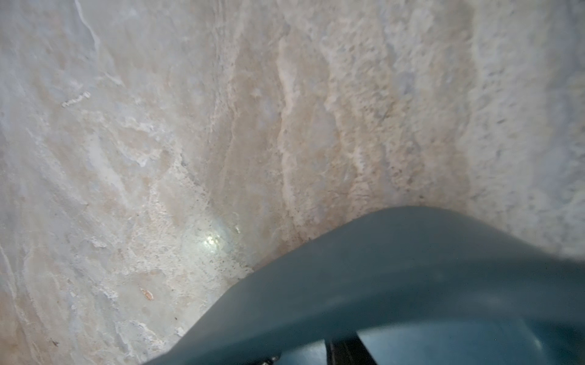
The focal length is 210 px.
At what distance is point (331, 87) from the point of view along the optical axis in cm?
8.2

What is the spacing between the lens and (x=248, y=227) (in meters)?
0.11

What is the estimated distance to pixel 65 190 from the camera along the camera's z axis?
14.9 centimetres

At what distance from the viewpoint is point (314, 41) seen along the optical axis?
0.08 metres

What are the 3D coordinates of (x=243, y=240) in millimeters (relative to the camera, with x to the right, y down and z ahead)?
(-21, 22, 113)

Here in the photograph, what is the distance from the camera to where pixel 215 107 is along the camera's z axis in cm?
9.9

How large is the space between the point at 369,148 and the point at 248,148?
0.05 meters

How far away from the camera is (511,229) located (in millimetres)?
76

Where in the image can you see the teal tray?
(380, 268)

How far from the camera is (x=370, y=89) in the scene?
0.257 feet

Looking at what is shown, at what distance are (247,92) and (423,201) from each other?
0.284ft

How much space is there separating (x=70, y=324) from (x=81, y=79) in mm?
215

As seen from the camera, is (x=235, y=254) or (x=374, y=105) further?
(x=235, y=254)

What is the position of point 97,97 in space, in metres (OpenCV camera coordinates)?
(-0.107, -0.055, 0.119)

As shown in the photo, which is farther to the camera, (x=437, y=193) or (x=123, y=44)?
(x=123, y=44)

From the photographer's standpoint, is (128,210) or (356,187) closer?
(356,187)

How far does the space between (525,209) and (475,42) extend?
0.06 m

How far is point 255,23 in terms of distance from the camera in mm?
85
